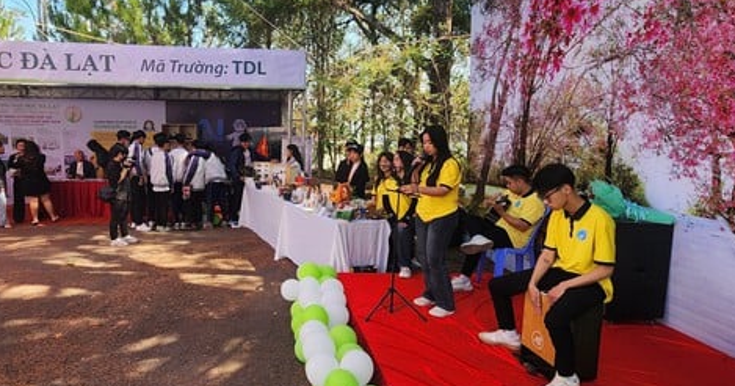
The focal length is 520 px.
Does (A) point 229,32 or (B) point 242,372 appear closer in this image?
(B) point 242,372

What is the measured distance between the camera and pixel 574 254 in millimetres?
2601

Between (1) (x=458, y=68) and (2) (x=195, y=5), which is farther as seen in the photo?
(2) (x=195, y=5)

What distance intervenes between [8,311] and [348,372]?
308 cm

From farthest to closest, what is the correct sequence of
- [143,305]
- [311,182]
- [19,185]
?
[19,185] → [311,182] → [143,305]

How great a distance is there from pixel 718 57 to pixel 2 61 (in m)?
8.38

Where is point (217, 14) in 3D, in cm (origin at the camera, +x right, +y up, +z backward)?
(-464, 549, -1574)

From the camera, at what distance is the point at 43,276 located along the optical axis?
16.1 ft

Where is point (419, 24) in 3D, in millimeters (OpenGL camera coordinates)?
(1094, 3569, -10858)

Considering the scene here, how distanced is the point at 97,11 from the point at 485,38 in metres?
14.3

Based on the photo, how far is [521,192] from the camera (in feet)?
13.5

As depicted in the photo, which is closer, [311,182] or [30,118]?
[311,182]

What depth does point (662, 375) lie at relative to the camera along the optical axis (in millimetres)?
2816

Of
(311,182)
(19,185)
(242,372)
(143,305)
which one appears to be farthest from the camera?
(19,185)

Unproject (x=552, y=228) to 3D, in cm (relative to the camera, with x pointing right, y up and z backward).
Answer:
(99, -19, -279)

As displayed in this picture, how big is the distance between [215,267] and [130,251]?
1317mm

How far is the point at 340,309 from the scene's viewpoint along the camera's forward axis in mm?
3429

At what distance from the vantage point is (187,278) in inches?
197

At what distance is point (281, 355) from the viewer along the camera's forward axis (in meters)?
3.33

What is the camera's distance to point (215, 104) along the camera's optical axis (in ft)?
32.2

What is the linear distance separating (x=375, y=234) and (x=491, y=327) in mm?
1569

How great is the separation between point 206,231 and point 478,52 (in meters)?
4.51

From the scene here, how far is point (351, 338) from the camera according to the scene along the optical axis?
3029mm
